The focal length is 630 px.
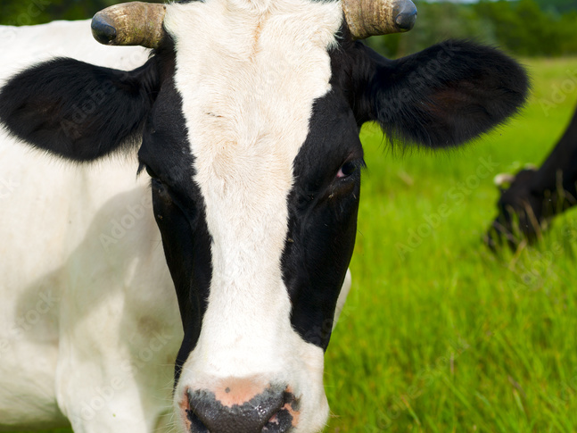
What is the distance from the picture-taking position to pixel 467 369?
312 cm

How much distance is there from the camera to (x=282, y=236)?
1.45 m

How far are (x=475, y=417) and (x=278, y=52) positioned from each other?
1.85m

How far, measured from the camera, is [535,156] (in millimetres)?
11281

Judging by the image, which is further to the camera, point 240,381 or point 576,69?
point 576,69

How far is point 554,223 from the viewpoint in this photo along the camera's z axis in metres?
6.94

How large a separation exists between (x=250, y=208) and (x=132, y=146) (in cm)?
63

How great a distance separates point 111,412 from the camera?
188 centimetres

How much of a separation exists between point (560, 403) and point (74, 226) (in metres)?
1.94

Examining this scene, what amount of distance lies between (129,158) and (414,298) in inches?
102

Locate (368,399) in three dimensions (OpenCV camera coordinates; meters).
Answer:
(0.41, 0.92, 3.16)

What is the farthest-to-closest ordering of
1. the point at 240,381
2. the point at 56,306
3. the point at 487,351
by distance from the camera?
the point at 487,351, the point at 56,306, the point at 240,381

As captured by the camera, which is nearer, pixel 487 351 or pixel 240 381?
pixel 240 381

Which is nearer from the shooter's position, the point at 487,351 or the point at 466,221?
the point at 487,351

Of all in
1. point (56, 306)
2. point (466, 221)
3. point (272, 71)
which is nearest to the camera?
point (272, 71)

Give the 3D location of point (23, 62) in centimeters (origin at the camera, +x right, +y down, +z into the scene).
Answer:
(-92, -54, 233)

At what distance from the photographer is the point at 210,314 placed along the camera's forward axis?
4.61 ft

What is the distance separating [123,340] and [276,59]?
0.91 metres

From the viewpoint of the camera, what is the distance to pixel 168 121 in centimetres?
162

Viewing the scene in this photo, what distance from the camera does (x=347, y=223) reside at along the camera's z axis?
166 centimetres

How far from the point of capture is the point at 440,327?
3.66 meters

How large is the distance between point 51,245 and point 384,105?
1107 millimetres

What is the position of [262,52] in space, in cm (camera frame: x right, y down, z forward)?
(-6, -42, 166)
